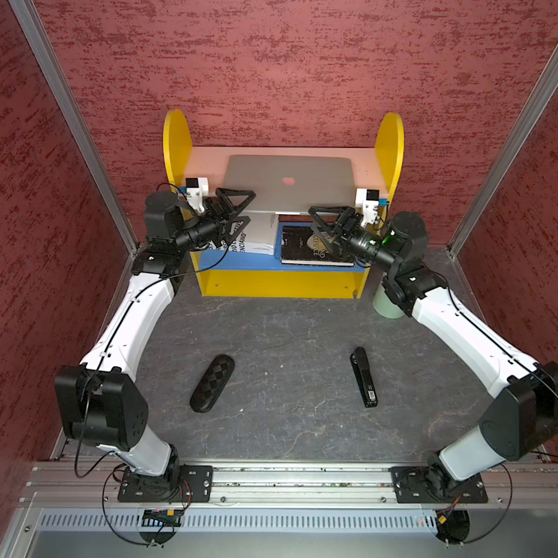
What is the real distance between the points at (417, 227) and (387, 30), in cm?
49.9
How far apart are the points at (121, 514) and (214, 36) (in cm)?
106.5
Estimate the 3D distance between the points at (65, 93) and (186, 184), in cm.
45.6
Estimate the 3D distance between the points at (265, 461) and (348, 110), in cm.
90.1
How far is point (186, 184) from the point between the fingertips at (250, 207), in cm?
13.9
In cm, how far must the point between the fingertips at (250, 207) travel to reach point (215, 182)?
14.3
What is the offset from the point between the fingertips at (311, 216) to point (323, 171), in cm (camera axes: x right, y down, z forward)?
4.0, -13.0, 11.1
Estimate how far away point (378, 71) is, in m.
0.81
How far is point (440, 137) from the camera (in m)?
0.95
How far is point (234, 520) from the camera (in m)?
0.72
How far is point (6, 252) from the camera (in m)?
0.69
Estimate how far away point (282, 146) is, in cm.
95.7
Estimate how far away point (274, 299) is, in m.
1.08
